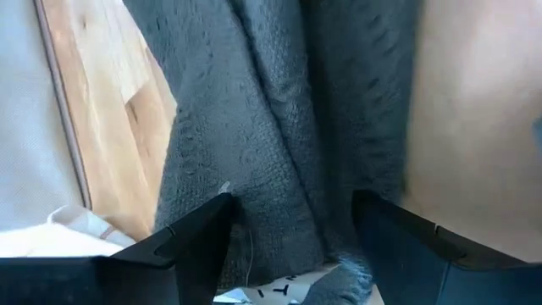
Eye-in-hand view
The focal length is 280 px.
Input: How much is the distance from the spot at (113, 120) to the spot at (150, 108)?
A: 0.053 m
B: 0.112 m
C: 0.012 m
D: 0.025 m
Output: A
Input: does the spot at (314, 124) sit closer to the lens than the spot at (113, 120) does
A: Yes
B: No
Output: A
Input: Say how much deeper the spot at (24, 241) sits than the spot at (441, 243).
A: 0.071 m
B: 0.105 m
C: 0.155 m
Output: C
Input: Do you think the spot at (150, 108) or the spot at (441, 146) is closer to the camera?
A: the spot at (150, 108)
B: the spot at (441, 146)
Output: B
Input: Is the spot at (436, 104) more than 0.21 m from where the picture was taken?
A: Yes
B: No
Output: B
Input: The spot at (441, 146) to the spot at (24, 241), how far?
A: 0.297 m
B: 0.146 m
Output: A
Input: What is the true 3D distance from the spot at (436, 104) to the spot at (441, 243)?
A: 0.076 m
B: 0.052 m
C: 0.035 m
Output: B
